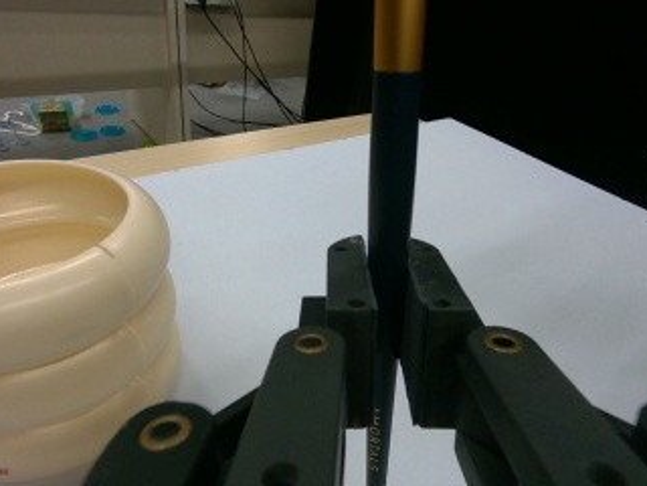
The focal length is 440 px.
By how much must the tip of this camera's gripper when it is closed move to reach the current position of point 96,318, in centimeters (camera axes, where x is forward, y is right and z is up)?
(3.5, -9.0, -1.8)

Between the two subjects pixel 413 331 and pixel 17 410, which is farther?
pixel 17 410

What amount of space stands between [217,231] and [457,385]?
0.278m

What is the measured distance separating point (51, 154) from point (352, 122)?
1.613m

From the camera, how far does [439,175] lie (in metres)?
0.466

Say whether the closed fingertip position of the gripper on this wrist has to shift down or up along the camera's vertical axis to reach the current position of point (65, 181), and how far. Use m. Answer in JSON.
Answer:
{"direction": "up", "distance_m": 0.035}

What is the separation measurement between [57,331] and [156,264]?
0.131 feet

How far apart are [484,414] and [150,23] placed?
170.7cm

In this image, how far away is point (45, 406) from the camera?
152mm

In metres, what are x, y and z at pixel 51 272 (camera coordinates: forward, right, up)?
(0.139, -0.084, -0.009)

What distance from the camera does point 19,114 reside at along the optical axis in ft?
6.640

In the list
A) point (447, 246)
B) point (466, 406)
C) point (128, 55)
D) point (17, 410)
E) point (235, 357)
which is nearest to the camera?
point (466, 406)

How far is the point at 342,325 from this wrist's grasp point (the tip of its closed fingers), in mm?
37

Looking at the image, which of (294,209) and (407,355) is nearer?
(407,355)

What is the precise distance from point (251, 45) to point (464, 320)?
1.814 meters

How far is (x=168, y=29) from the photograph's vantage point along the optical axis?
4.954 feet

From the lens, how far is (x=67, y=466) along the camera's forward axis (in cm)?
17.3

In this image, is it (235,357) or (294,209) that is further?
(294,209)

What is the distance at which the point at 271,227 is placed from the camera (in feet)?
1.137

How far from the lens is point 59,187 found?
0.651 feet

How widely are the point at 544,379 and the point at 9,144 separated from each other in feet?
7.169

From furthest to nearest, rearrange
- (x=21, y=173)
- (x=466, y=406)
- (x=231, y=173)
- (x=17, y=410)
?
(x=231, y=173), (x=21, y=173), (x=17, y=410), (x=466, y=406)

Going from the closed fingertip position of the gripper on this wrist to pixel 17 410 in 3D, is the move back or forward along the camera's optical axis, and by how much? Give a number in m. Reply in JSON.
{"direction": "forward", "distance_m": 0.035}

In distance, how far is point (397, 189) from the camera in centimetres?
8.7

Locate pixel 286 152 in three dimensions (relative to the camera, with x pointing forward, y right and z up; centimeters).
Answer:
(45.8, -3.8, 9.3)

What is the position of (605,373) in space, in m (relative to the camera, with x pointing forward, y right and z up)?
(0.262, 0.175, -0.081)

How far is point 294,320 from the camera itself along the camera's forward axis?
0.881ft
